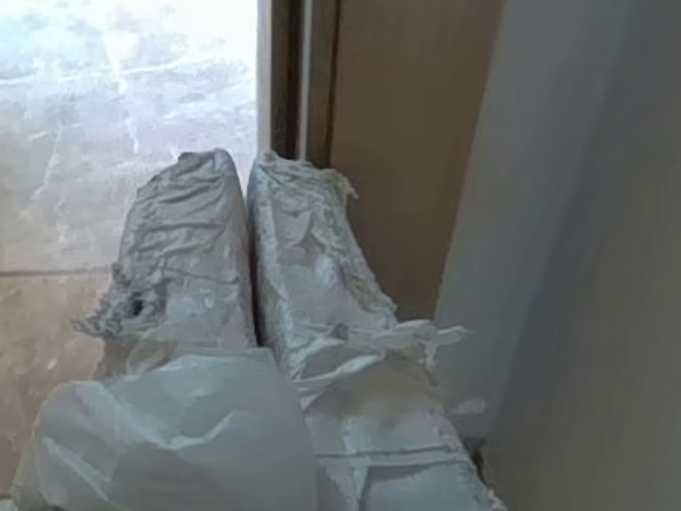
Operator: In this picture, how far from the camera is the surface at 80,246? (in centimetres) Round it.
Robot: The surface at 80,246 sits about 99 centimetres away.
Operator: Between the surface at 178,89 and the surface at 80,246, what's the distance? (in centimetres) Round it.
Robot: Approximately 27 centimetres.
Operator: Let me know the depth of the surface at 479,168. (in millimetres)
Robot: 558 millimetres or so.
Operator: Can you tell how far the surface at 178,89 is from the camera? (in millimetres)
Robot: Its depth is about 1159 millimetres.
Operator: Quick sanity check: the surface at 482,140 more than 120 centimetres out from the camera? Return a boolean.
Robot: false
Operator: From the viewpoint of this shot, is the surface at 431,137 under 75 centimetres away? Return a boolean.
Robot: true
